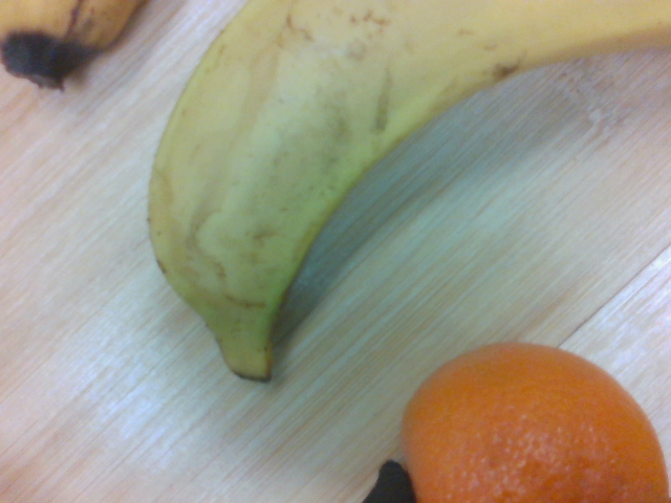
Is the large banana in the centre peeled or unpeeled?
Unpeeled
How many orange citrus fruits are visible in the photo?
One
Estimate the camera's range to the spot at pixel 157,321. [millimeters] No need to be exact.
The depth is 148 mm.
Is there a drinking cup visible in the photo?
No, there is no drinking cup visible.
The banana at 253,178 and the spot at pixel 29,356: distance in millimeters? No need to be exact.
Roughly 74 mm in a straight line.
